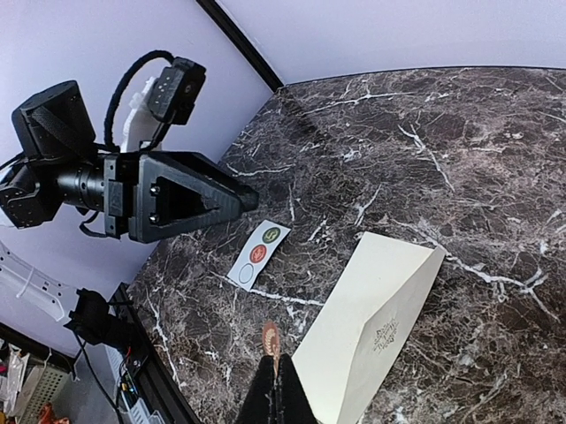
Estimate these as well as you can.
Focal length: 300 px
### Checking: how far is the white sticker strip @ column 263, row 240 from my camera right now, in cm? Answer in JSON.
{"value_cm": 47.8}

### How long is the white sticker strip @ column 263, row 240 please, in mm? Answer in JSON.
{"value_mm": 112}

